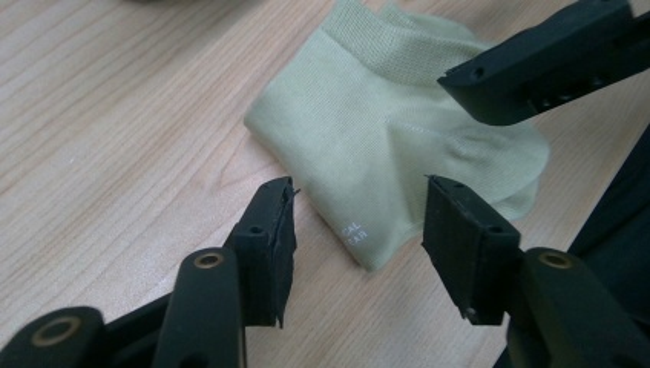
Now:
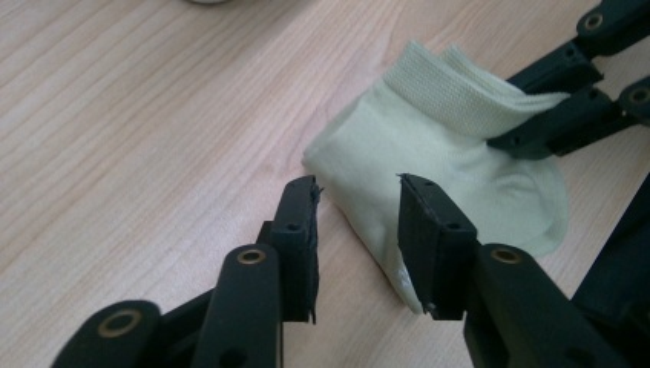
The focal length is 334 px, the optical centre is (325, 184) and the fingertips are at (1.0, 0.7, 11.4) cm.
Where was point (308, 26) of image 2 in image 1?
[252, 30]
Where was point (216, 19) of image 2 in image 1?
[151, 17]
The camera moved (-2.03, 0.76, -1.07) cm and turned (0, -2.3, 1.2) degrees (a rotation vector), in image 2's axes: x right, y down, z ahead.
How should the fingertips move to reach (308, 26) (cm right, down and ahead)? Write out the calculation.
Match in image 1: (252, 30)
Lens distortion: small
Corrected for the turn = (252, 30) rotated by (0, 2.3, -1.2) degrees = (263, 33)
Parallax in x = 263 - 308 = -45 px
Pixels from centre = 263 - 325 = -62 px
Depth = (focal length * move right - pixels from centre * move ahead) / parallax = (334 * (-2.03) - (-62) * (-1.07)) / (-45) = (-678.02 - 66.34) / (-45) = -744.36 / (-45) = 16.5 cm
Right of the camera = (x - centre x) * depth / focal length = (308 - 325) * 16.5 / 334 = -0.8 cm
Down from the camera = (y - centre y) * depth / focal length = (26 - 184) * 16.5 / 334 = -7.8 cm
From the fingertips = (right, down, depth) - fingertips = (-0.8, -7.8, 16.5) - (1.0, 0.7, 11.4) = (-1.8, -8.5, 5.1) cm
Would closing now pinch that exact spot? no
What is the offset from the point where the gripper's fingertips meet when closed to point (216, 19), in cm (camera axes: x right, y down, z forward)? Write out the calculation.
Match in image 1: (151, 17)
Lens distortion: small
Corrected for the turn = (151, 17) rotated by (0, 2.3, -1.2) degrees = (164, 24)
Parallax in x = 164 - 216 = -52 px
Pixels from centre = 164 - 325 = -161 px
Depth = (focal length * move right - pixels from centre * move ahead) / parallax = (334 * (-2.03) - (-161) * (-1.07)) / (-52) = (-678.02 - 172.27) / (-52) = -850.29 / (-52) = 16.4 cm
Right of the camera = (x - centre x) * depth / focal length = (216 - 325) * 16.4 / 334 = -5.4 cm
Down from the camera = (y - centre y) * depth / focal length = (19 - 184) * 16.4 / 334 = -8.1 cm
From the fingertips = (right, down, depth) - fingertips = (-5.4, -8.1, 16.4) - (1.0, 0.7, 11.4) = (-6.4, -8.8, 5.0) cm
Would closing now pinch that exact spot? no
